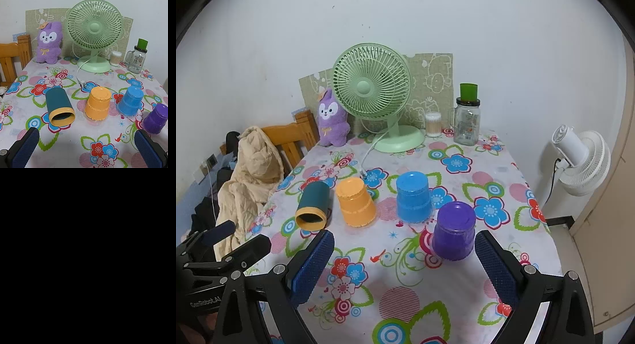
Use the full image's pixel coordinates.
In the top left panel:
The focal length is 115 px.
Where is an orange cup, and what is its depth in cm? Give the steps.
Position in the image: (99, 104)
Opposite edges: (94, 120), (100, 86)
Span in pixels = sqrt((100 - 94)**2 + (120 - 86)**2) = 35 px
True span ~ 9.3 cm
Depth = focal length * true span / span in pixels = 115 * 9.3 / 35 = 30.6 cm
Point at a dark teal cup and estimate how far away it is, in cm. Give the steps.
Position in the image: (59, 107)
Opposite edges: (47, 109), (71, 103)
Span in pixels = sqrt((71 - 47)**2 + (109 - 103)**2) = 25 px
True span ~ 6.4 cm
Depth = focal length * true span / span in pixels = 115 * 6.4 / 25 = 29.4 cm
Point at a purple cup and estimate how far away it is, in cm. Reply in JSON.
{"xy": [157, 118], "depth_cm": 26.2}
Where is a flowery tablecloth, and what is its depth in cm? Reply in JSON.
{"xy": [66, 153], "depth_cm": 23.8}
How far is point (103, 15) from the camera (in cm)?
33.8
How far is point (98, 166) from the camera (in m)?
0.22
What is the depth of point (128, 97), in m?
0.31
